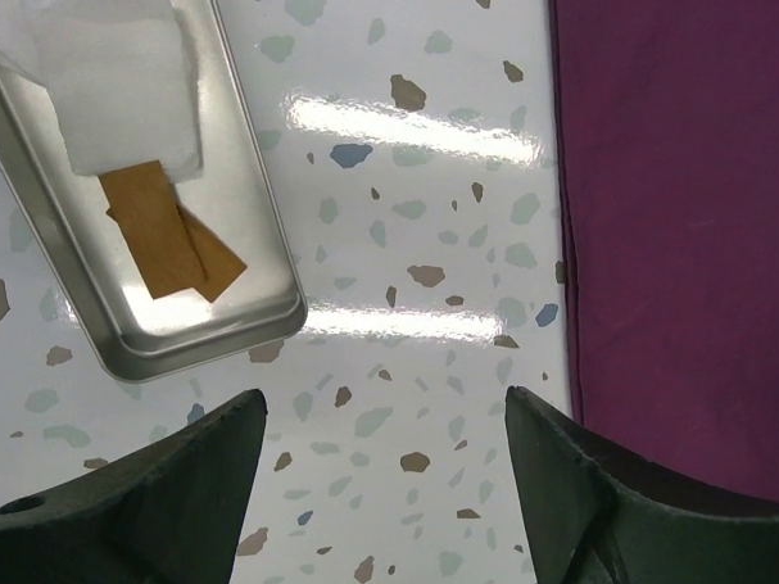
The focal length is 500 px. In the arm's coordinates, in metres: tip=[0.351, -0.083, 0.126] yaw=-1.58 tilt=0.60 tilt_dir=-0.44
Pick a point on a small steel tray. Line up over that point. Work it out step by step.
Small steel tray: at (144, 339)
Going straight down, the gripper lands at: (332, 295)
Offset right in the picture ≈ -0.089 m
Offset up in the picture ≈ -0.015 m
Picture right, in the arm's axes = (cos(yaw), sin(yaw)) = (cos(-1.58), sin(-1.58)) = (-0.009, -1.000)
Picture up, in the arm's axes = (-sin(yaw), cos(yaw)) = (1.000, -0.009)
Move = offset right × picture right + offset up × picture up = -0.089 × (-0.009, -1.000) + (-0.015) × (1.000, -0.009) = (-0.014, 0.089) m
Target = tip + move = (0.351, -0.083) + (-0.014, 0.089) = (0.337, 0.006) m
Distance to move = √((-0.014)² + 0.089²) = 0.090 m
Lined up before the move (within 0.02 m)? 0.090 ≥ 0.02, so no
